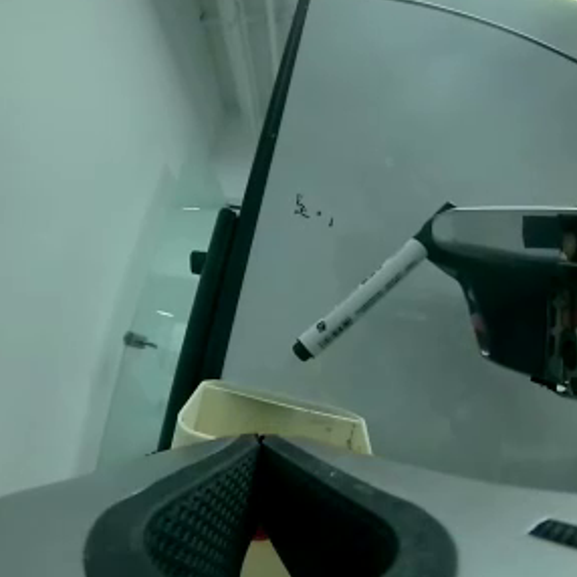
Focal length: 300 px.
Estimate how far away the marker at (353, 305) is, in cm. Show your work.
Actual span ≈ 11.1 cm
Edges: (297, 356), (422, 244)
Apparent span = √((422 - 297)² + (356 - 244)²) = 168 px
Depth = focal length · actual span / apparent span = 300 · 11.1 / 168 = 19.8 cm
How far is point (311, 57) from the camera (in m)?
0.394
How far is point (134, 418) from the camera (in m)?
1.702
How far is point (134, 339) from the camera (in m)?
1.792
